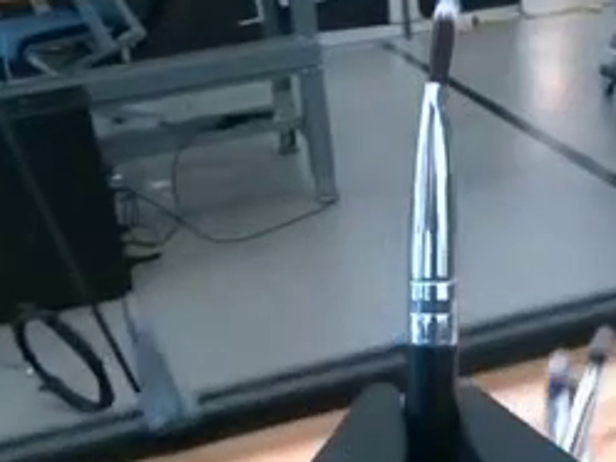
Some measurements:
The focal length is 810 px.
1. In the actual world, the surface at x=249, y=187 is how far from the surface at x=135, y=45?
It's about 0.67 metres.
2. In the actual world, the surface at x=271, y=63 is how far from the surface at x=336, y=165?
It's about 0.56 metres.
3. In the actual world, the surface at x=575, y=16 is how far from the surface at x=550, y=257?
It's about 3.10 metres.
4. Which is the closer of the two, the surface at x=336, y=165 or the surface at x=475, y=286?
The surface at x=475, y=286 is nearer the lens.
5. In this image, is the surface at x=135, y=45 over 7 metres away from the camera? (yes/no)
No
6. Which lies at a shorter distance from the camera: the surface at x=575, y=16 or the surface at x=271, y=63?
The surface at x=271, y=63 is nearer the lens.
